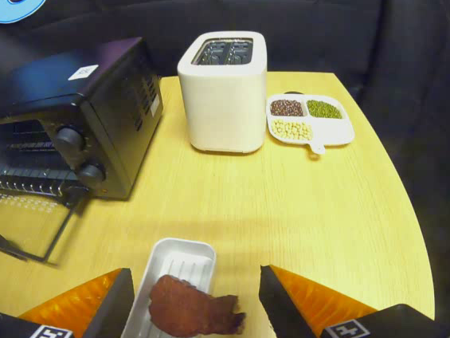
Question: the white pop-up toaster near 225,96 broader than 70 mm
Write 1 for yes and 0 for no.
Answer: 1

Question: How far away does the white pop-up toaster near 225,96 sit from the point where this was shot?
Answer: The depth of the white pop-up toaster near 225,96 is 34 cm.

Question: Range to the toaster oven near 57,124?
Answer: In this image, the depth of the toaster oven near 57,124 is roughly 27 cm.

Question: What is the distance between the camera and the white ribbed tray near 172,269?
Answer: The camera is separated from the white ribbed tray near 172,269 by 27 cm.

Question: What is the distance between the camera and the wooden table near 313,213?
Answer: The wooden table near 313,213 appears at a camera distance of 30 cm.

